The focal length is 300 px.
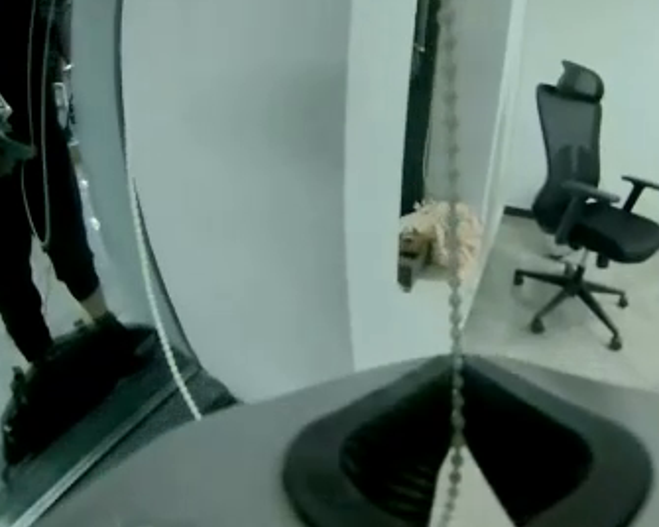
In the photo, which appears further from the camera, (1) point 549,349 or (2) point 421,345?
(1) point 549,349

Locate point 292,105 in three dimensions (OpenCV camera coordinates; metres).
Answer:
(-0.029, -0.100, 0.182)

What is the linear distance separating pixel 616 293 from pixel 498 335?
73.1cm

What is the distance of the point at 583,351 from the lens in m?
0.912

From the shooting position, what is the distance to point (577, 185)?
0.764 meters

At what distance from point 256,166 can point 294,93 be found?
0.067 metres

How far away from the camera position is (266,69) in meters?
0.181

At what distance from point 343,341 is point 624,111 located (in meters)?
2.429

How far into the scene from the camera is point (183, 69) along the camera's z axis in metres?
0.234

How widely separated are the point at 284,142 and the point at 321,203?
4.9 cm

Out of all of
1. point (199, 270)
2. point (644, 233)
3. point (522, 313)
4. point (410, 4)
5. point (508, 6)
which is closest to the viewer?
point (410, 4)

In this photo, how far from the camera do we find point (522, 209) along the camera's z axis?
2.004 meters

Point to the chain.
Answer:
(445, 8)

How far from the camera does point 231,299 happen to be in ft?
1.144

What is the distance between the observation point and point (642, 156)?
4.020 ft

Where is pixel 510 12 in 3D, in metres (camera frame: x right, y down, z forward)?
(0.446, -0.701, 0.527)

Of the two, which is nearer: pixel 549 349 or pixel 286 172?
pixel 286 172

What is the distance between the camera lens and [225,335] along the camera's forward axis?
1.350 ft
